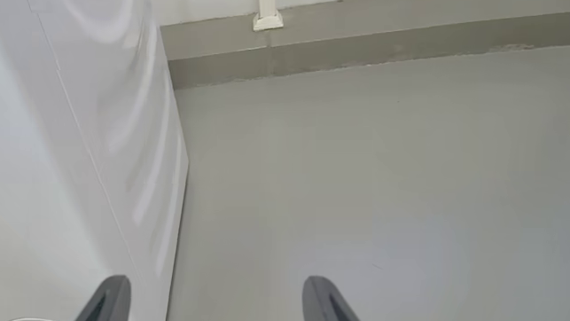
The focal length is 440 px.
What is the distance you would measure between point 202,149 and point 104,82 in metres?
0.432

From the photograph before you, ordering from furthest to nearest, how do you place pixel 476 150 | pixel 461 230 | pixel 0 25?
1. pixel 476 150
2. pixel 461 230
3. pixel 0 25

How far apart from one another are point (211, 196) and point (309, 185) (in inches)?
6.03

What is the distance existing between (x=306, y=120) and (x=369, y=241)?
12.50 inches

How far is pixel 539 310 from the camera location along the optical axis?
1.620ft

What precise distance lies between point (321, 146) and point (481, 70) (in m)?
0.377

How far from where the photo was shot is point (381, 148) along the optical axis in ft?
2.452

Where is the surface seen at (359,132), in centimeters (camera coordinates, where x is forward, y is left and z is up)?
(79.0, -12.5, 4.5)

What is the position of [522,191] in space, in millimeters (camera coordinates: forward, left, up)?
(648, -318, -45)

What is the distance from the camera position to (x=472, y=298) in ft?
1.671

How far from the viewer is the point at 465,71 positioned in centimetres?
92.8

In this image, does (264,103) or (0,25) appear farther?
(264,103)

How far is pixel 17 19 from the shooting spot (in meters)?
0.238

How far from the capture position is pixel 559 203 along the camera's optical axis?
62.3 centimetres

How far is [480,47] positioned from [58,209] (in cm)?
92.2

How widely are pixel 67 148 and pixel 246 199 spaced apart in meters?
0.402

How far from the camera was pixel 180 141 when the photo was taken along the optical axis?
67.5 cm

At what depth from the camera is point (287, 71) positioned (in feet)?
3.222

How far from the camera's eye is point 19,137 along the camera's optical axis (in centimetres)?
25.4

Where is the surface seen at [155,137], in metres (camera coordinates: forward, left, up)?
(0.519, 0.155, 0.028)

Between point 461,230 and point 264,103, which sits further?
point 264,103

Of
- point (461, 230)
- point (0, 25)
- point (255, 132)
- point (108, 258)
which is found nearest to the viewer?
point (0, 25)

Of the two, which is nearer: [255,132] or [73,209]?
[73,209]
